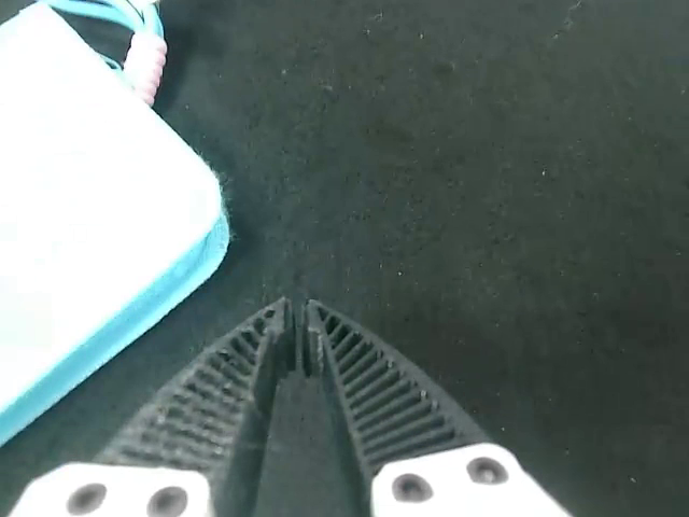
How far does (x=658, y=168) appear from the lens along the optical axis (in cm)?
21.0

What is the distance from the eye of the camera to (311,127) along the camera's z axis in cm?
22.0

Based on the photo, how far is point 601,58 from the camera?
0.781 ft

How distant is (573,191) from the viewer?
0.672 feet

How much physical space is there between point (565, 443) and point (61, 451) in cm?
16.8

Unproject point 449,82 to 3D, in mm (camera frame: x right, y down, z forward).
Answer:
(53, -80, 232)

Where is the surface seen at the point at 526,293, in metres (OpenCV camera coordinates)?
(0.071, 0.016, 0.185)

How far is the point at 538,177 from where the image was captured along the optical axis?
0.682 feet

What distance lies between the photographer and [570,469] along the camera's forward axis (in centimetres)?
15.9

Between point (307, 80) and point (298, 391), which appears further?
point (307, 80)

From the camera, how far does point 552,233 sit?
19.6cm

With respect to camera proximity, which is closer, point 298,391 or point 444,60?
point 298,391

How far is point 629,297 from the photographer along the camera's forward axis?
185 millimetres

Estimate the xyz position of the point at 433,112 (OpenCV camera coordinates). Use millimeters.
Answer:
(43, -64, 223)

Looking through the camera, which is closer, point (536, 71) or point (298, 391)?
point (298, 391)

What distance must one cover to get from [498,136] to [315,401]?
0.455 ft

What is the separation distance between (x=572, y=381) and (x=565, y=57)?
0.158 metres

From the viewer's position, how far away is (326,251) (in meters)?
0.193

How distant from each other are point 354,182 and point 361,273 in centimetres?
4.2

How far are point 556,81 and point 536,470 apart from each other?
0.566 ft

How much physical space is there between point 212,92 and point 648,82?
8.11 inches
